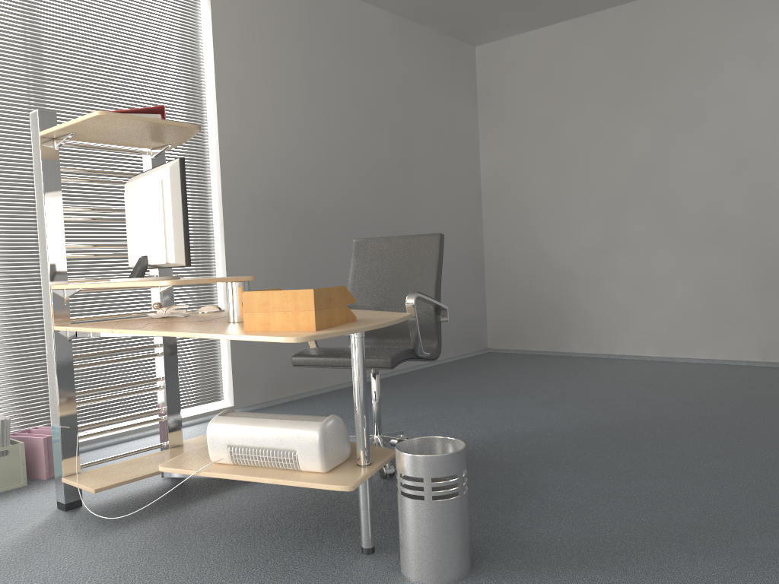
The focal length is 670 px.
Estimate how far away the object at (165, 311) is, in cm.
278.8
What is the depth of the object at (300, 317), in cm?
204.3
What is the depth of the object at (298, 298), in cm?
204.1
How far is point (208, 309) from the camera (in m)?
3.043
